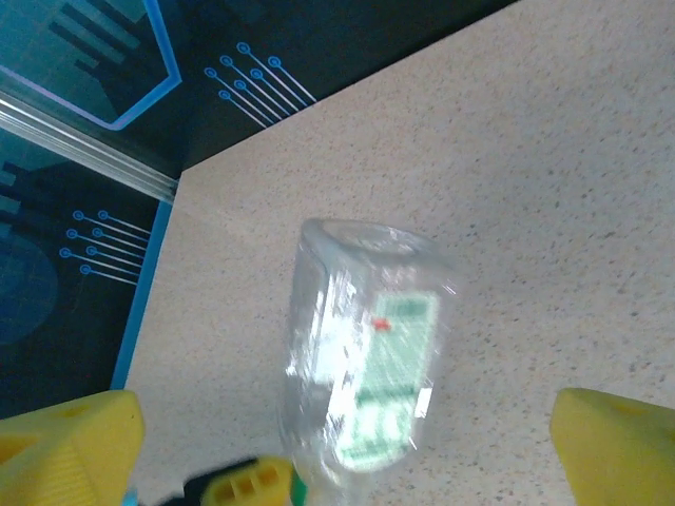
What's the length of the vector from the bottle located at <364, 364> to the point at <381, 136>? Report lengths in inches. approx. 15.6 inches
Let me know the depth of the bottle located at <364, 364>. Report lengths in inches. approx. 5.8 inches
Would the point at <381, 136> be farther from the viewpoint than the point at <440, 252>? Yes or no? yes
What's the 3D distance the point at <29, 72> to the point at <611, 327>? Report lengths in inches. approx. 31.7 inches
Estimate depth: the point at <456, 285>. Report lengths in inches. approx. 14.6 inches
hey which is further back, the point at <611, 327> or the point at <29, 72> the point at <29, 72>
